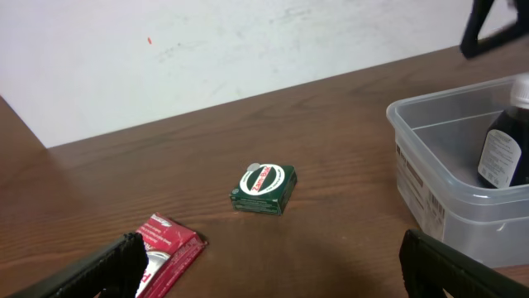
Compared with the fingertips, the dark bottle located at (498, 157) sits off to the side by 210mm to the right.
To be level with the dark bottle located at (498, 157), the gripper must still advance 141mm.
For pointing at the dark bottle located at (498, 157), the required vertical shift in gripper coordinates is down.
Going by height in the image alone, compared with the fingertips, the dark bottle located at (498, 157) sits higher.
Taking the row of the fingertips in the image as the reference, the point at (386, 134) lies above it.
